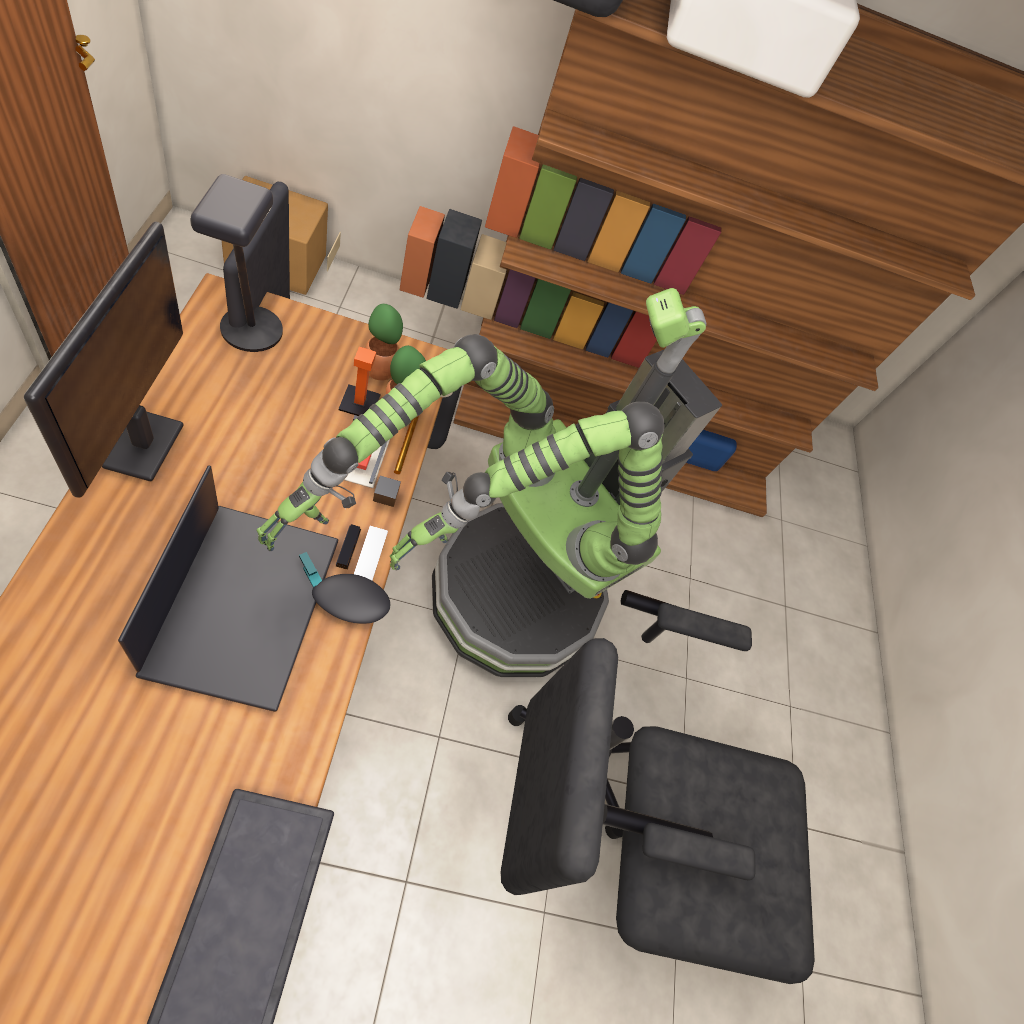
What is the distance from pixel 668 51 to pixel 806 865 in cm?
228.6

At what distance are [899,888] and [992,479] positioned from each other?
5.149ft

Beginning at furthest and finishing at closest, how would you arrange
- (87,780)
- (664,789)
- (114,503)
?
(664,789)
(114,503)
(87,780)

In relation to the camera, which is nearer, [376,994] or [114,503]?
[114,503]

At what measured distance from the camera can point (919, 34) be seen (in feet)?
7.215

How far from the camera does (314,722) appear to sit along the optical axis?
5.389 feet

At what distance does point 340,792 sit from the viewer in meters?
2.272

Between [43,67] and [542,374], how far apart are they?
6.397 ft

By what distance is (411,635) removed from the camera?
2596 millimetres

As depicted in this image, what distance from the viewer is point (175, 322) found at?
180.7 cm

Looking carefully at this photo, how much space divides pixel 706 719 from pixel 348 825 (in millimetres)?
1365

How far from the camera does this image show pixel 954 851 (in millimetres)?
2447

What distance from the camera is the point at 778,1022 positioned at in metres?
2.257

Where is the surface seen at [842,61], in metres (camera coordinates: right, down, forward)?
(0.903, -1.231, 1.943)

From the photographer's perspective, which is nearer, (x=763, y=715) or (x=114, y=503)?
(x=114, y=503)

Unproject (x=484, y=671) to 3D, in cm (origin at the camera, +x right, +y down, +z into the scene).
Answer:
(-10.0, 58.2, 259.7)

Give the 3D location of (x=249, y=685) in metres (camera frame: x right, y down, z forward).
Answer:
(-0.603, 0.398, 1.633)

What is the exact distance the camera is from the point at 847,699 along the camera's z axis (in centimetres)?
293.0

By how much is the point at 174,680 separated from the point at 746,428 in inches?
89.52

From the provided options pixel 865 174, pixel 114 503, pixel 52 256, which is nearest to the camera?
pixel 114 503

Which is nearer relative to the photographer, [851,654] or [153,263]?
[153,263]

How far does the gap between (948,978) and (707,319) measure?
2349mm

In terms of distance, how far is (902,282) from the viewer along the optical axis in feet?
7.967
